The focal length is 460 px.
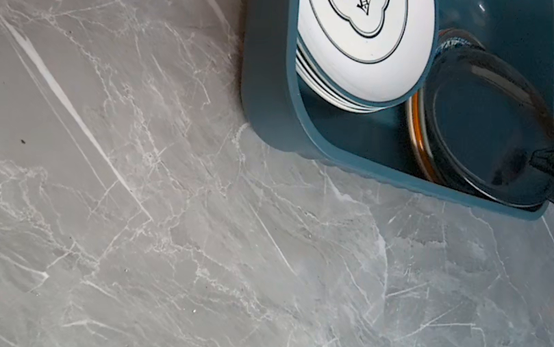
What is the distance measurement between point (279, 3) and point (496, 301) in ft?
1.431

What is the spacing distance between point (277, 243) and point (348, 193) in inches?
3.48

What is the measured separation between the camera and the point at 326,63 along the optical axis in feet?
1.108

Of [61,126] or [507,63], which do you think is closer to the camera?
[61,126]

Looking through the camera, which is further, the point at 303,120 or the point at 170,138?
the point at 170,138

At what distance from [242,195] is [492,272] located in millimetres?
361

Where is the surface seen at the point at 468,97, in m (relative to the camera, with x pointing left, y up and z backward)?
(-0.175, 0.067, -0.468)

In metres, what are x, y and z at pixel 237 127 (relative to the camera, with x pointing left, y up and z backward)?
(0.031, 0.030, -0.330)

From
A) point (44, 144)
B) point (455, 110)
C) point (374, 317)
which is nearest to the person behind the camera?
point (44, 144)

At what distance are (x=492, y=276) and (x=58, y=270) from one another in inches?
18.97

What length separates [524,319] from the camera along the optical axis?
0.601 metres

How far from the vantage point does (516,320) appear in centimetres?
58.8

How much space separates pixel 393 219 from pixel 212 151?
204 mm

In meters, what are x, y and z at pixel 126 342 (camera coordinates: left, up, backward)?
(0.092, -0.095, -0.266)

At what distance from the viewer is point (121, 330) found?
264 mm

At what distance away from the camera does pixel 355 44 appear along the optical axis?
1.231 feet

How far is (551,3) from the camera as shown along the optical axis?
1.685 feet

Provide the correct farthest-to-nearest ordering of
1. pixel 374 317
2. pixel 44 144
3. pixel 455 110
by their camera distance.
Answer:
pixel 455 110
pixel 374 317
pixel 44 144

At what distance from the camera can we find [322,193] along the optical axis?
38.3 centimetres

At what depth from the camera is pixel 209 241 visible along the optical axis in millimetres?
309

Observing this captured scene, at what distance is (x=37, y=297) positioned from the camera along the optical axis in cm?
23.3

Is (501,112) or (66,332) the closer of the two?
(66,332)

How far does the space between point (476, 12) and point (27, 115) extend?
1.578 feet
